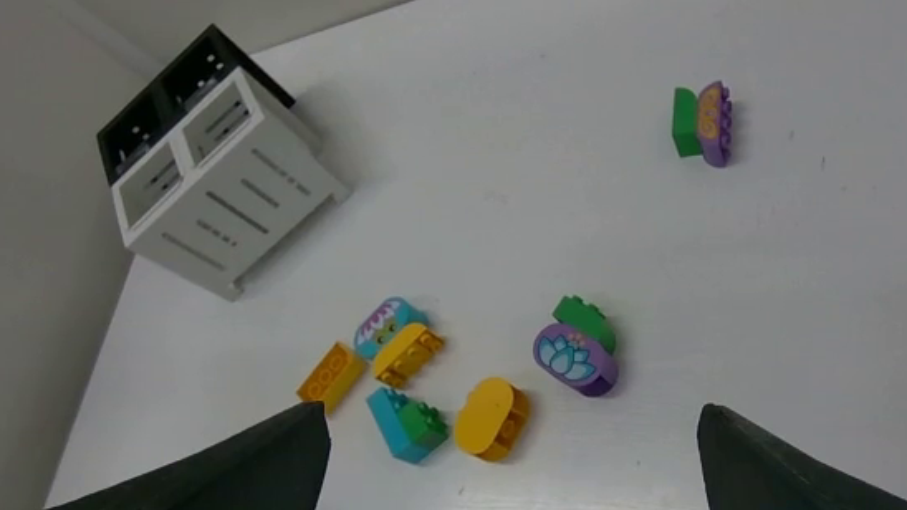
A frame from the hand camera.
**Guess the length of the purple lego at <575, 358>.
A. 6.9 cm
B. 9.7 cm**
A.

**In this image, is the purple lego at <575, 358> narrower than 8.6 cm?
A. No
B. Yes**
B.

